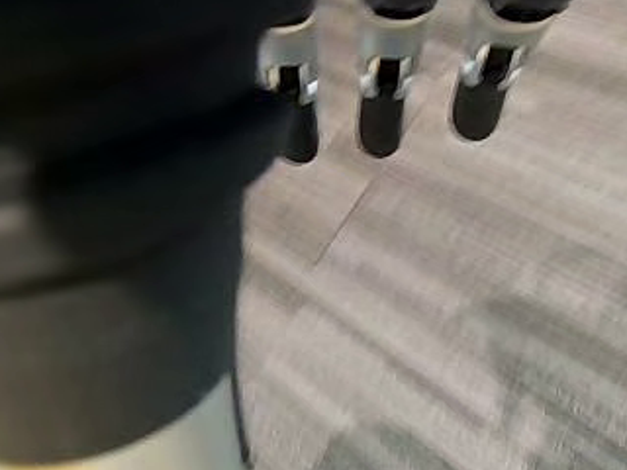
Operator: How far does the camera sit from the spot at pixel [565, 355]? I need it in cm. Digits only.
Robot: 54.3
Operator: Okay, the spot at pixel [369, 2] versus the spot at pixel [55, 67]: which one's closer to the camera?
Robot: spot at pixel [55, 67]
Operator: The spot at pixel [404, 83] vs the spot at pixel [75, 423]: is the first one farther from the camera? Return a boolean.
Robot: true
Operator: distance from the spot at pixel [624, 8] to the spot at pixel [292, 386]? I need it in cm. Digits only.
Robot: 54.9
